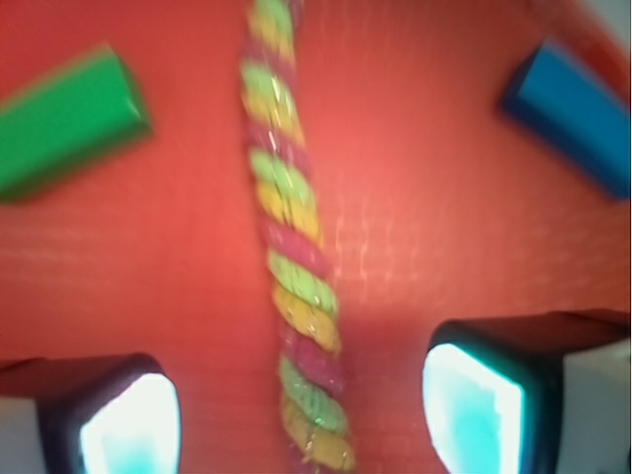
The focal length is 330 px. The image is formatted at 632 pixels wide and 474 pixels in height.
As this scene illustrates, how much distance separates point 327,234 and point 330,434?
7.6 cm

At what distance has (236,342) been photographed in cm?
12.6

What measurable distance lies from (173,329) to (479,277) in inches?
4.93

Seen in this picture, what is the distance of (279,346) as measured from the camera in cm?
12.6

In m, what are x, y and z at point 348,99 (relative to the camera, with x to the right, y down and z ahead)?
(0.020, -0.060, 0.137)

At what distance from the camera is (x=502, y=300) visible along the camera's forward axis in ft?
0.431

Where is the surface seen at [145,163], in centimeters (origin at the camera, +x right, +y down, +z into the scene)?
(-6.4, -3.2, 13.2)

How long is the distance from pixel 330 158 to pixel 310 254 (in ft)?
0.133

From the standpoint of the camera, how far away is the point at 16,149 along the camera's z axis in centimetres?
11.7

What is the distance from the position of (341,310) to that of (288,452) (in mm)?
58

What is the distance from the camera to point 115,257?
0.128 m

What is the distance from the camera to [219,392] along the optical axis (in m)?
0.124

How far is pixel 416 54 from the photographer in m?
0.140

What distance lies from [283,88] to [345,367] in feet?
0.379

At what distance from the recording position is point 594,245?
13.5 cm

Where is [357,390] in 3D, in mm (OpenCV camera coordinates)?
(23, 58, 126)

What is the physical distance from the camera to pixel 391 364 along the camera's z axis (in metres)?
0.127

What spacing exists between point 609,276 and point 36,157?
247 mm
